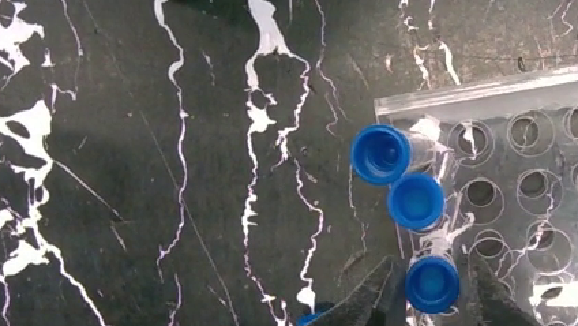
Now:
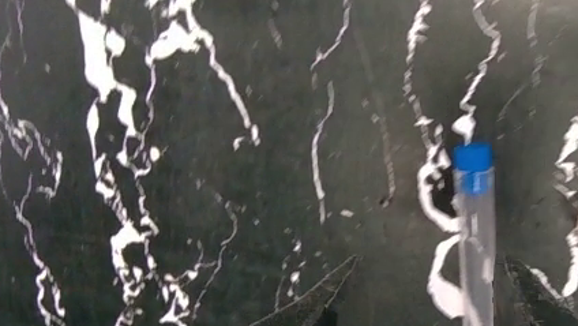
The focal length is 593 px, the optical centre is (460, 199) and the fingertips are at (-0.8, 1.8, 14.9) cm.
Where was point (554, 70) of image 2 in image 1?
[378, 235]
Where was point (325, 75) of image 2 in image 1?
[170, 269]
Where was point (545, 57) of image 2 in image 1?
[368, 224]
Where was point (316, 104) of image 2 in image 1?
[166, 296]
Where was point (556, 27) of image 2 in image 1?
[373, 197]
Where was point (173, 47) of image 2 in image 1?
[24, 262]
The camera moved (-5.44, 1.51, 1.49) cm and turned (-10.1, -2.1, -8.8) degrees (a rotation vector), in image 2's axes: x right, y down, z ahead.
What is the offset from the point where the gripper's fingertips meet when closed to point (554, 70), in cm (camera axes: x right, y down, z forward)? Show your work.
In image 1: (378, 235)
Lens distortion: small
With the camera's turn undone = (378, 235) rotated by (10.1, 2.1, 8.8) degrees = (403, 119)
Parallax in x = 403 - 554 = -151 px
Pixels from centre = 403 - 460 = -57 px
Depth = (focal length * move right - pixels from centre * move ahead) / parallax = (593 * (-5.44) - (-57) * 1.49) / (-151) = (-3225.92 - (-84.93)) / (-151) = -3140.99 / (-151) = 20.8 cm
Right of the camera = (x - centre x) * depth / focal length = (554 - 460) * 20.8 / 593 = 3.3 cm
Down from the camera = (y - centre y) * depth / focal length = (70 - 199) * 20.8 / 593 = -4.5 cm
From the fingertips = (right, down, depth) - fingertips = (3.3, -4.5, 20.8) - (-0.8, 1.8, 14.9) = (4.1, -6.3, 5.9) cm
Would the fingertips close on that exact spot? no
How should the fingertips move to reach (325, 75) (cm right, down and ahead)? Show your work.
In image 1: (170, 269)
Lens distortion: small
With the camera's turn undone = (170, 269) rotated by (10.1, 2.1, 8.8) degrees = (197, 121)
Parallax in x = 197 - 325 = -128 px
Pixels from centre = 197 - 460 = -263 px
Depth = (focal length * move right - pixels from centre * move ahead) / parallax = (593 * (-5.44) - (-263) * 1.49) / (-128) = (-3225.92 - (-391.87)) / (-128) = -2834.05 / (-128) = 22.1 cm
Right of the camera = (x - centre x) * depth / focal length = (325 - 460) * 22.1 / 593 = -5.0 cm
Down from the camera = (y - centre y) * depth / focal length = (75 - 199) * 22.1 / 593 = -4.6 cm
From the fingertips = (right, down, depth) - fingertips = (-5.0, -4.6, 22.1) - (-0.8, 1.8, 14.9) = (-4.2, -6.4, 7.2) cm
Would the fingertips close on that exact spot? no
